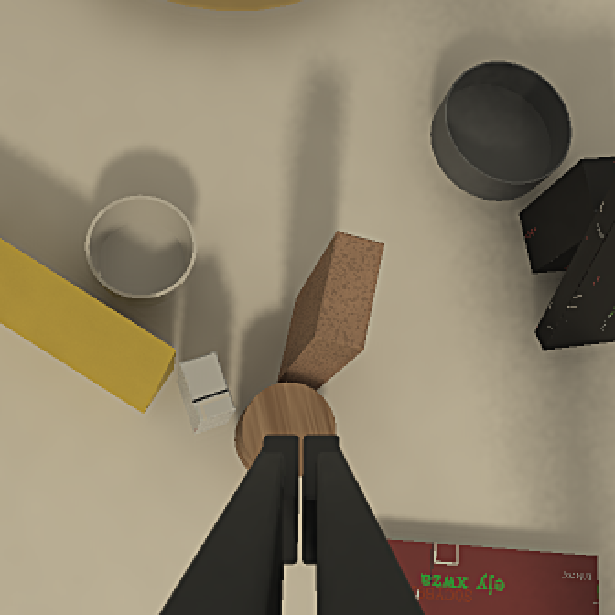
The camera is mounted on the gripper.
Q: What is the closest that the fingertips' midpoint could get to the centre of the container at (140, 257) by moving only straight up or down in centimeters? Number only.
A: 12.7
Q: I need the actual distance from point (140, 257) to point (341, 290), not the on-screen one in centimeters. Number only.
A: 13.9
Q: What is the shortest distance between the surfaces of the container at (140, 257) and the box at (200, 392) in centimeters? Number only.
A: 3.8
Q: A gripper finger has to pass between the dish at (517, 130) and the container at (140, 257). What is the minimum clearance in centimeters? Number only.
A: 15.1
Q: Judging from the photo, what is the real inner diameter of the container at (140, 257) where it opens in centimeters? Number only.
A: 4.9
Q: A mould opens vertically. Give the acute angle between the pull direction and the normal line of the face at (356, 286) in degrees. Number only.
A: 0
